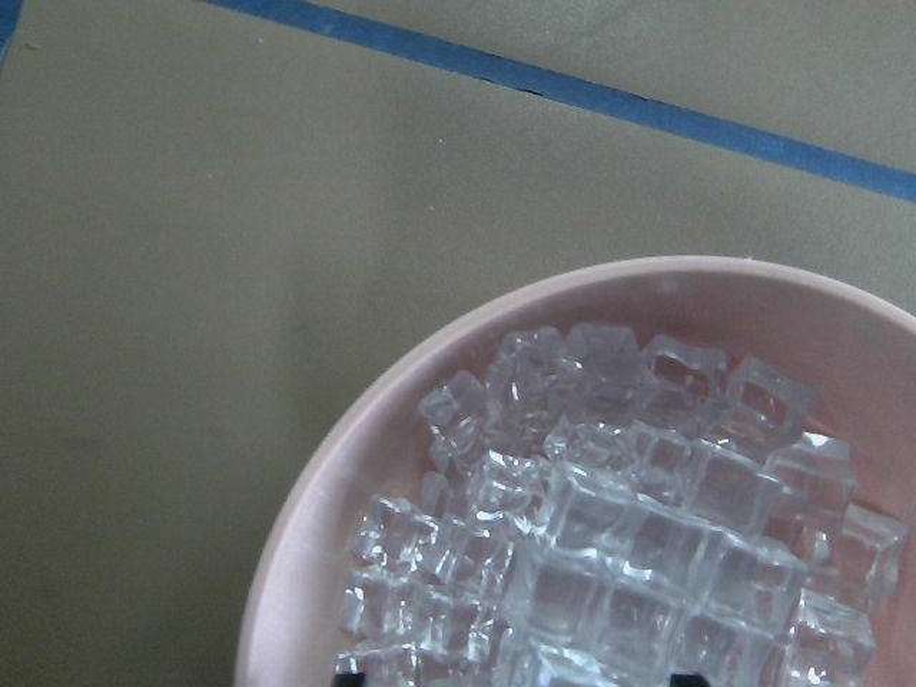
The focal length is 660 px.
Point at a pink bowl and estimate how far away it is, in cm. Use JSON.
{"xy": [835, 337], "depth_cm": 16.7}
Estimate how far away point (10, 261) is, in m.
0.24
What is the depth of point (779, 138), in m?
0.24
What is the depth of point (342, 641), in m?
0.20
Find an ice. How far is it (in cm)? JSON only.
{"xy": [767, 407], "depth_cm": 20.2}
